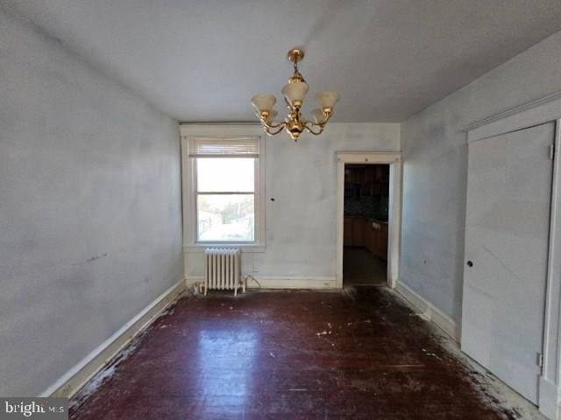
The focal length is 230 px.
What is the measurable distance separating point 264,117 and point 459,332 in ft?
9.21

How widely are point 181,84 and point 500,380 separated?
3882 millimetres

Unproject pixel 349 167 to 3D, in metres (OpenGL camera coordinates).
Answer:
(2.00, 1.23, -6.64)

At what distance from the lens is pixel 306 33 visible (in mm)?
1557

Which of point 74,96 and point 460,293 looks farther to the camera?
point 460,293

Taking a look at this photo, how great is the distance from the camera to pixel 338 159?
360 cm

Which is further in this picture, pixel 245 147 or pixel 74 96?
pixel 245 147

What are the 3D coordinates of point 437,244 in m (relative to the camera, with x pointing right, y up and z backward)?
(1.86, -0.41, -2.70)

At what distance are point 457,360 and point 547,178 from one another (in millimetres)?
1695

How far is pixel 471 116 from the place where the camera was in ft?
7.25

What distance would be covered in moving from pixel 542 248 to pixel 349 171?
17.1 feet

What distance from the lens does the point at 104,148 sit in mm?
2098

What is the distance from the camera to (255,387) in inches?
70.3

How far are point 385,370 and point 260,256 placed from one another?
2.23 metres

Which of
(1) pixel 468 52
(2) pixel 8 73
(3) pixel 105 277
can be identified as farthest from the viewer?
(3) pixel 105 277

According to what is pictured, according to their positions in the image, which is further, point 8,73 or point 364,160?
point 364,160

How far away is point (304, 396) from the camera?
5.58 feet

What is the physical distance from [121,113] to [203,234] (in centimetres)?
206

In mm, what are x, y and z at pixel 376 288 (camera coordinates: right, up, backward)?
(1560, -1275, -3719)

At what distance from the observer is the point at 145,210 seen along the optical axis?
271 centimetres

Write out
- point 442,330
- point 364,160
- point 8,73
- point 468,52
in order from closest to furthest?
point 8,73
point 468,52
point 442,330
point 364,160

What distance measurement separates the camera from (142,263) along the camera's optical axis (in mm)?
2652

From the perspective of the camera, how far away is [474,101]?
2172 millimetres
